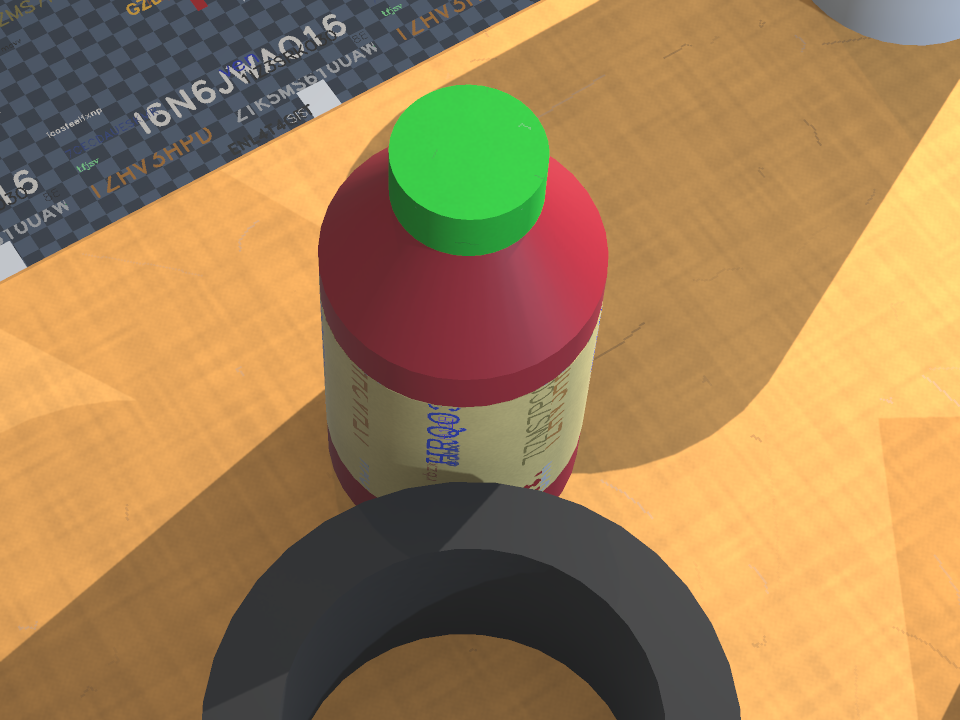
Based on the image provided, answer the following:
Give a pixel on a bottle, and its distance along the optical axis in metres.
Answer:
(459, 303), 0.432 metres

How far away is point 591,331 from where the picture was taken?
0.457 metres

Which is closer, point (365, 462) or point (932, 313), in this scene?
point (365, 462)

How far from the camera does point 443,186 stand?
418 millimetres

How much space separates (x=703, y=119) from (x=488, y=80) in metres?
0.055

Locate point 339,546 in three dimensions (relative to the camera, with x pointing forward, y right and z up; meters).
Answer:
(0.460, -0.029, -0.038)

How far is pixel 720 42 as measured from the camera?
581mm

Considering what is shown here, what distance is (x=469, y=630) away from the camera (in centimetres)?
50.1

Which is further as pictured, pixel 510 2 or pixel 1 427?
pixel 510 2

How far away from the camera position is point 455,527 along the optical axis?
1.518ft

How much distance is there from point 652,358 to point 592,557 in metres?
0.089

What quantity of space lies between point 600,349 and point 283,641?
0.126 meters

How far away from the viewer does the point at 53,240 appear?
148.2cm

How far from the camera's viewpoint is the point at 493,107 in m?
0.426

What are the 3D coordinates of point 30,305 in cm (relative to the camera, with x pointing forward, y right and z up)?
(53.8, -10.7, 1.3)

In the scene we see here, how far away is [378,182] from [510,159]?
0.033m

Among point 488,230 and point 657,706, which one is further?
point 657,706

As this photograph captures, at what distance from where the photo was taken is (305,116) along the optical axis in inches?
60.42
